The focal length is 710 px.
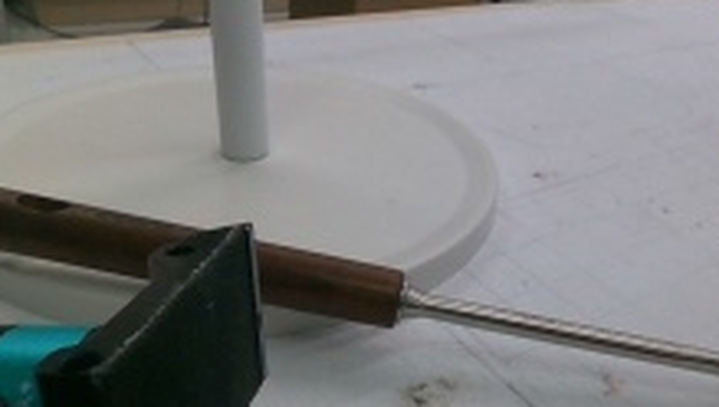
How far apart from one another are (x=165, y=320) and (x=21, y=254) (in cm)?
15.6

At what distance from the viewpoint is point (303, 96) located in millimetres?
355

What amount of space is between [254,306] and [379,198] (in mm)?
171

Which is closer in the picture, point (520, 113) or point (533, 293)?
point (533, 293)

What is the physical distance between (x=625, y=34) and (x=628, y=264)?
1.135 ft

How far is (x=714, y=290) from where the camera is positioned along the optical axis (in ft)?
0.80

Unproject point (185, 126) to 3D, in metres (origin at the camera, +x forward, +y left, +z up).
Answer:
(0.322, 0.074, 0.033)

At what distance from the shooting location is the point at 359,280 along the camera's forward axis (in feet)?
0.65

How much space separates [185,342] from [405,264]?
15.7cm

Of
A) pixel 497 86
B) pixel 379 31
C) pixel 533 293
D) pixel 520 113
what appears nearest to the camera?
pixel 533 293

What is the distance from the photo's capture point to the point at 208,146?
1.004 feet

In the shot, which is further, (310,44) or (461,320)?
(310,44)

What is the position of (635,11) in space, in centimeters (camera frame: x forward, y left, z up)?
(62.4, -25.1, 17.6)

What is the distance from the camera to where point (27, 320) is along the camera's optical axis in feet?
0.73

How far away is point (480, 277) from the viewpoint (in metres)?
0.25

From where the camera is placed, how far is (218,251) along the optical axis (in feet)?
0.30

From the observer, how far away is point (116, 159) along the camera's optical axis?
0.29m
